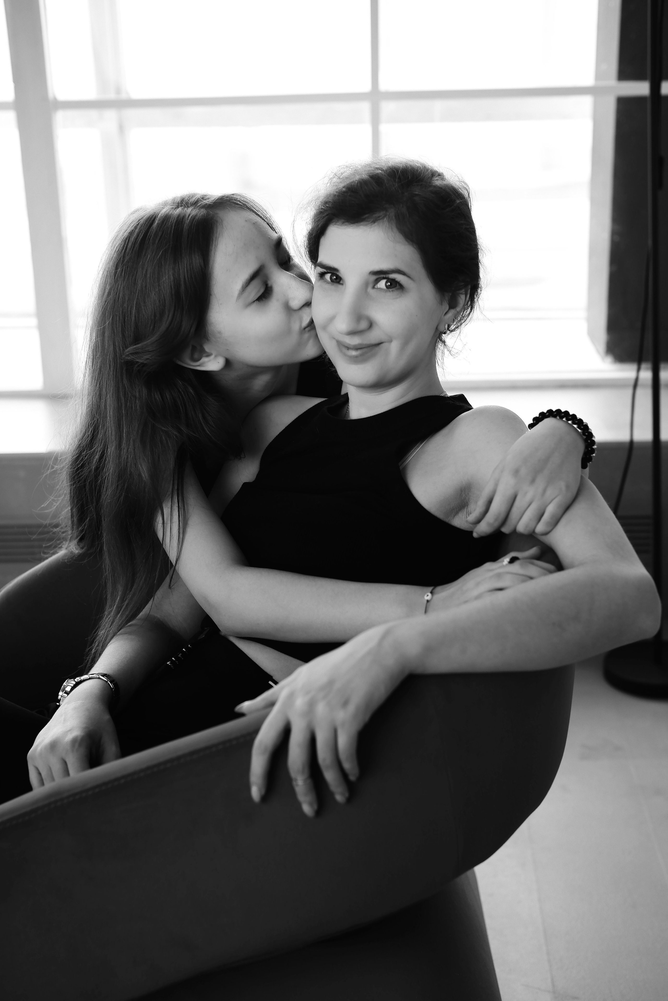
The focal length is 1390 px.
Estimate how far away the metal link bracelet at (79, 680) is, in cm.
134.0
